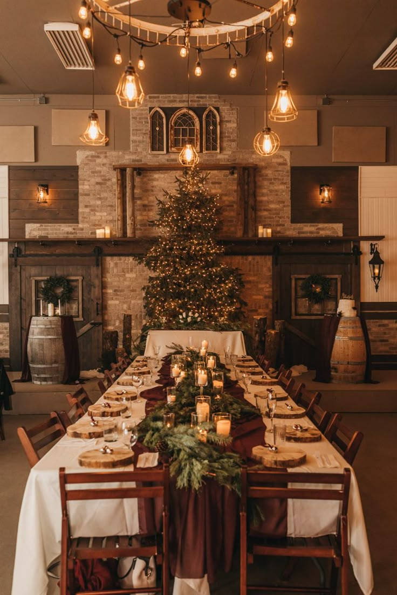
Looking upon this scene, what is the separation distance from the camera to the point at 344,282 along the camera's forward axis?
933 centimetres

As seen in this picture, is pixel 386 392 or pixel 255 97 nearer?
pixel 386 392

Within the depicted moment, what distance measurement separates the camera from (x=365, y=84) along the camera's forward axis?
28.9 feet

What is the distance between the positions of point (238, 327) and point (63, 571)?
219 inches

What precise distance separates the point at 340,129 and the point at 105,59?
14.6 ft

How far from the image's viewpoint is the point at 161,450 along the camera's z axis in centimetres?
262

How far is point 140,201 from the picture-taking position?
9344 millimetres

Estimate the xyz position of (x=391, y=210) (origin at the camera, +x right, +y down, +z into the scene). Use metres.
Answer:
(3.64, -1.63, 9.34)

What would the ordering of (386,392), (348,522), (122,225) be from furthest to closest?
1. (122,225)
2. (386,392)
3. (348,522)

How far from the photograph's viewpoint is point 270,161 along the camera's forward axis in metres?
9.34

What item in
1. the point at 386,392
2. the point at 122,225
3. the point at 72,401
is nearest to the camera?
the point at 72,401

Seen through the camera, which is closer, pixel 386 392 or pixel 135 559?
pixel 135 559

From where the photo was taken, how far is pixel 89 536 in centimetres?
238

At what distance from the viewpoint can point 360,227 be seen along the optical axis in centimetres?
931

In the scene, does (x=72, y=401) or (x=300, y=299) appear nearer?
(x=72, y=401)

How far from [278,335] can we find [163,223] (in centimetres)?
272

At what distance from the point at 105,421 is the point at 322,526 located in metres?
1.46

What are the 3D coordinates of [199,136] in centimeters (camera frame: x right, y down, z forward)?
(2, -304, 935)

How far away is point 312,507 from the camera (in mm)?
2398

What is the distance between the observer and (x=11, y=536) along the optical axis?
139 inches

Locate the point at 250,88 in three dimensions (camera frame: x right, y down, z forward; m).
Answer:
(0.94, -3.80, 8.99)

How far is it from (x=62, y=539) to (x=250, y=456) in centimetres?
98

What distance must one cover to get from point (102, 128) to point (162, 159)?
125 cm
